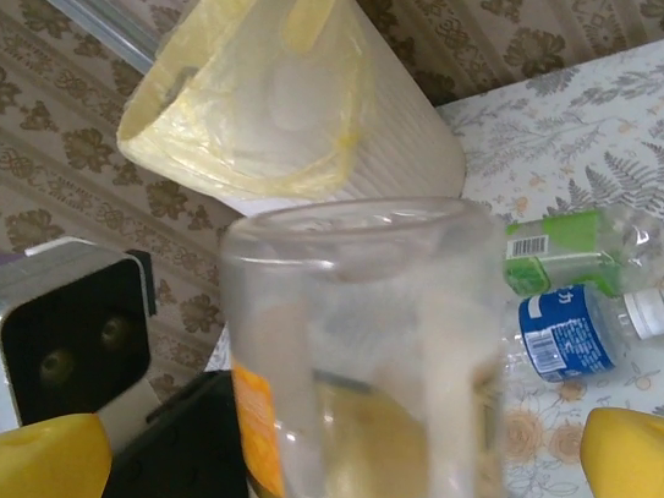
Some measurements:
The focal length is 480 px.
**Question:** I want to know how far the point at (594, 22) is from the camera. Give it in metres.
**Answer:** That's 0.479 m.

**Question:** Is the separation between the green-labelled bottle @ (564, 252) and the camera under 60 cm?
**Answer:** Yes

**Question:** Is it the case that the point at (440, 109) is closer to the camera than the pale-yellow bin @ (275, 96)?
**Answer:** No

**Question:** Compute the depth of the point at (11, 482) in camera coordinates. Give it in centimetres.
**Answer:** Depth: 6.9 cm.

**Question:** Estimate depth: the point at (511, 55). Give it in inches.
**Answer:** Roughly 21.6 in from the viewpoint.

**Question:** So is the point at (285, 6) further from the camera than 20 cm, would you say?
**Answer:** Yes

